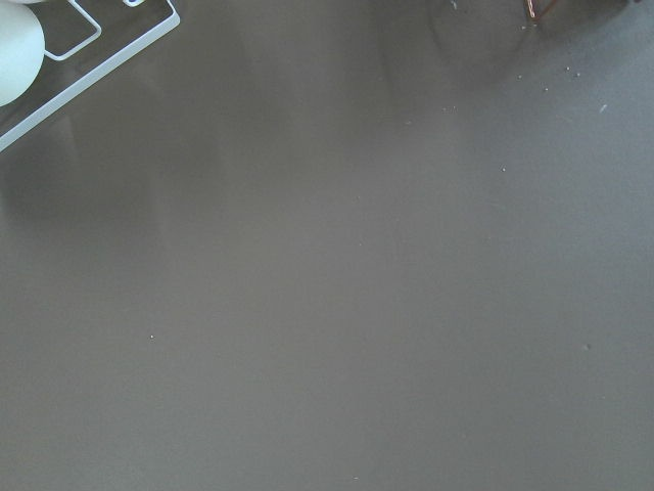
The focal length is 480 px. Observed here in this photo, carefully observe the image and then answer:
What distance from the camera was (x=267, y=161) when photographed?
390mm

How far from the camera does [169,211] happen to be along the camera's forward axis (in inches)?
15.27

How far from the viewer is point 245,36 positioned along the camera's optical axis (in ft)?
1.281

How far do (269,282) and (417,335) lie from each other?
128 millimetres

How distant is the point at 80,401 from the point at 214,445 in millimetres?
114

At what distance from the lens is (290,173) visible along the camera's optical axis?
0.390 m

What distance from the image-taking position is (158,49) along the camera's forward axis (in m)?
0.389

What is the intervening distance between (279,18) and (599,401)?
41.0 centimetres

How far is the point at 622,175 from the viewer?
392mm

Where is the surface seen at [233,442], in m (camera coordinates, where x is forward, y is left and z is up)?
(0.386, 0.076, -0.158)

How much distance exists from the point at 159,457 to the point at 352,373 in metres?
0.170

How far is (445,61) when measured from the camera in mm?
393

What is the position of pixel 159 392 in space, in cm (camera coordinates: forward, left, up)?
(38.6, 13.6, -11.7)

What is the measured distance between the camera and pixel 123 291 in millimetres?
387

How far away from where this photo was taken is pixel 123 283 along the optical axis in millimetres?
387

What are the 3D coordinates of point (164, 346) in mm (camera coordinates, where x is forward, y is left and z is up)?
(386, 133, -80)

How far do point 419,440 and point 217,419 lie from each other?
16.6cm

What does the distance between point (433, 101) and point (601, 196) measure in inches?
6.26
